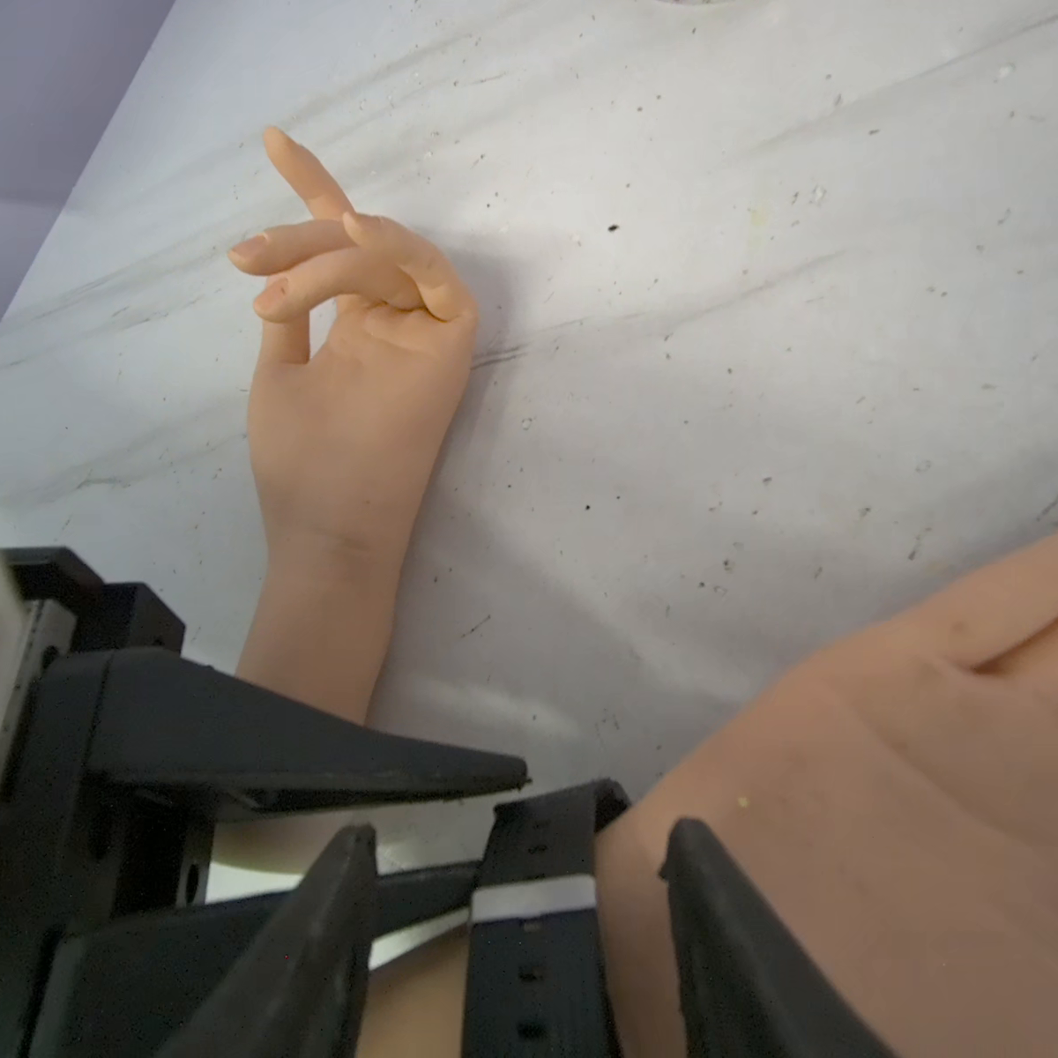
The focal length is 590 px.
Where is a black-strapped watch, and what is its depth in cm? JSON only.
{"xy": [539, 1008], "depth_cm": 8.8}
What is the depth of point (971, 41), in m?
0.174
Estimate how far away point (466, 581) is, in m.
0.199
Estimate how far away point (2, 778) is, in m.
0.096
